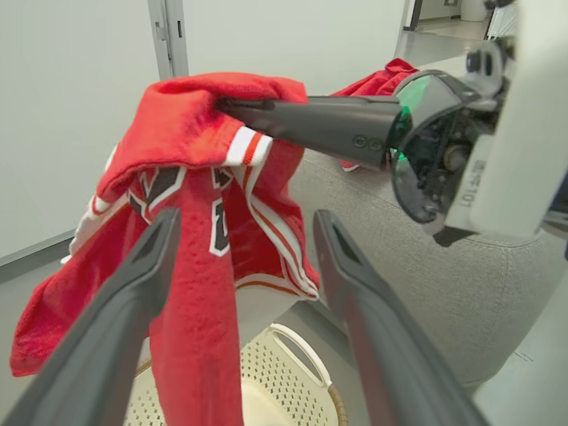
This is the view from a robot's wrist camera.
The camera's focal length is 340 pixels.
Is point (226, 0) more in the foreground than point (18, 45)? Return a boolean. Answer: False
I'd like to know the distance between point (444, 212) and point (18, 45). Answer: About 72.0 centimeters
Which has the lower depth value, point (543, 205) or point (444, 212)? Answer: Point (543, 205)
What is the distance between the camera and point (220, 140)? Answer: About 13.6 centimeters
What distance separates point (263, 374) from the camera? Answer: About 53.7 centimeters
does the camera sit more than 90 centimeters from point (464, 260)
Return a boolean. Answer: False
